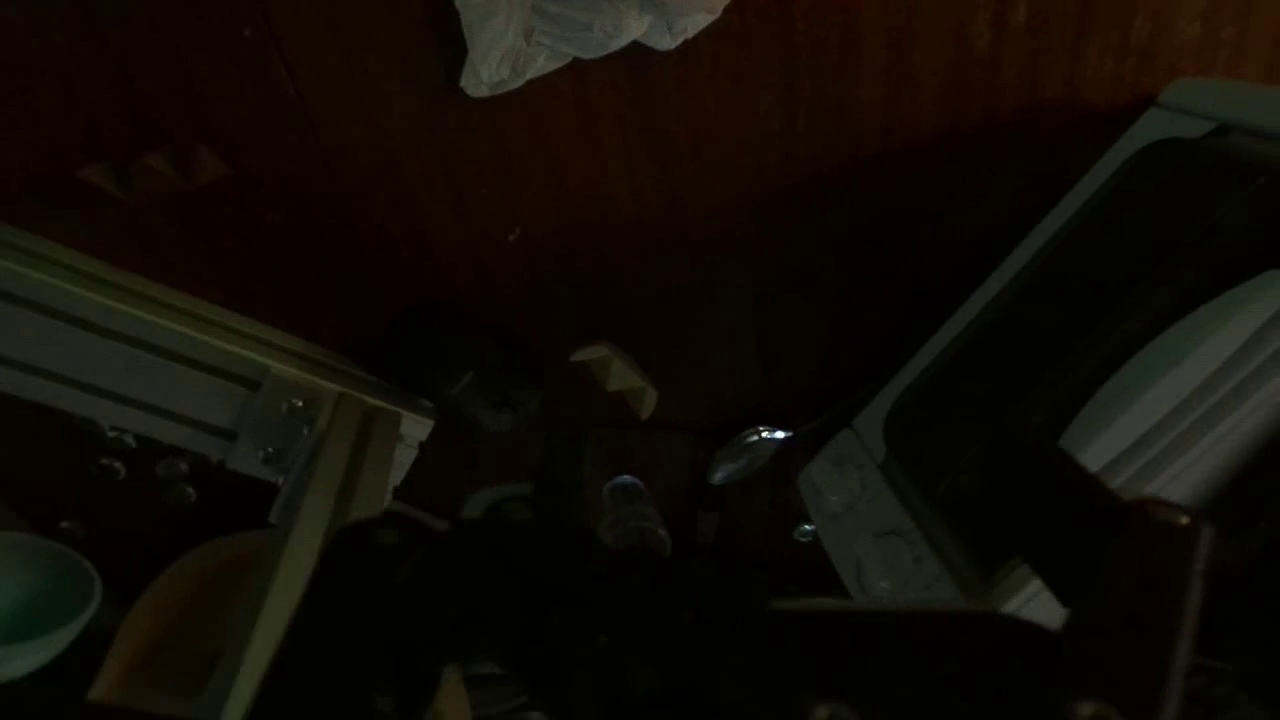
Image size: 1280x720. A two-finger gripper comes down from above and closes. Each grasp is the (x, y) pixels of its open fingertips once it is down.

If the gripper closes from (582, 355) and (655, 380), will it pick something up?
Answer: No

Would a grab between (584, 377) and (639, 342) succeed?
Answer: Yes

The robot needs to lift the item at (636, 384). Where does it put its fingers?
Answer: [[591, 387], [645, 348]]

